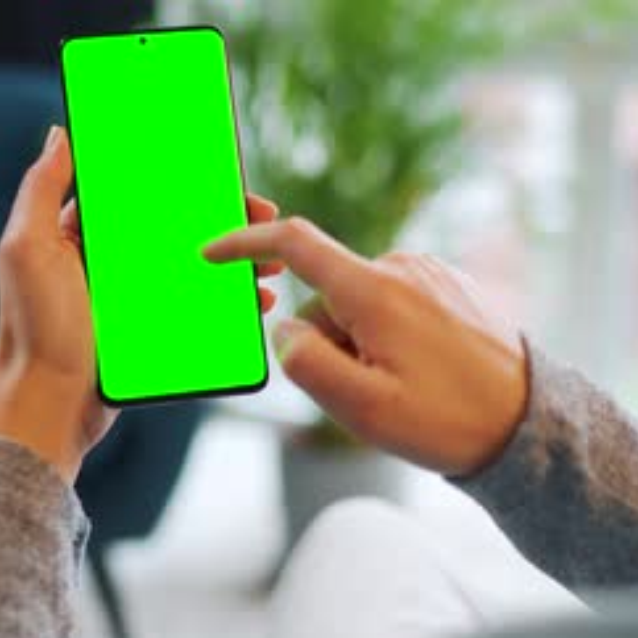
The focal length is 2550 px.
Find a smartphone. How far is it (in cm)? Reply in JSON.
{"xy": [162, 214], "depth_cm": 108.1}
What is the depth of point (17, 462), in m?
0.932
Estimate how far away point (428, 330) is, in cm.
97.6
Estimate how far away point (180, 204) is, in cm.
108.2
